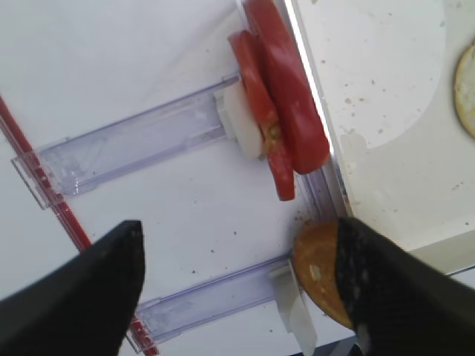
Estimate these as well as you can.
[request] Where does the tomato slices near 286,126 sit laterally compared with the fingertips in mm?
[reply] right 22 mm
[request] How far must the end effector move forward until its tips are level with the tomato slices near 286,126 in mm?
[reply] 64 mm
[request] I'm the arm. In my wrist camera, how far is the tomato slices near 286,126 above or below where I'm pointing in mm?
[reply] up 22 mm
